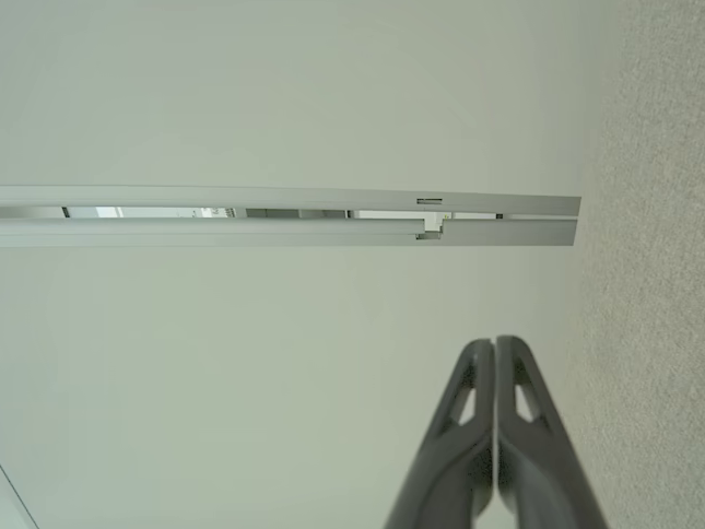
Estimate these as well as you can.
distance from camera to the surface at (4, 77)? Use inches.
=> approximately 30.3 in
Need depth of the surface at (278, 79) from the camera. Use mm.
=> approximately 721 mm
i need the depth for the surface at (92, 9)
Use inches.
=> approximately 28.2 in
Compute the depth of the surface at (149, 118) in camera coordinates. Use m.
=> approximately 0.767 m
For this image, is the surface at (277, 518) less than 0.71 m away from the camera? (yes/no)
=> no
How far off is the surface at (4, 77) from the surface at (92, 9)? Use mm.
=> approximately 148 mm
